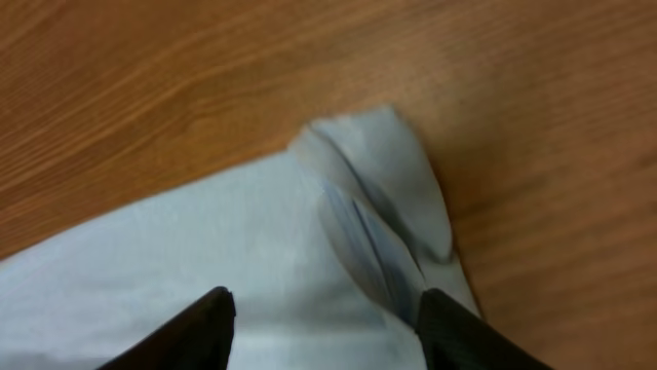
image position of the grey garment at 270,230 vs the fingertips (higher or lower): higher
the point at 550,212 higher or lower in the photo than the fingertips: higher
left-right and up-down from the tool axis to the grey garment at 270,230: 30 mm to the left, then 25 mm down
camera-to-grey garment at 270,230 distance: 177 mm
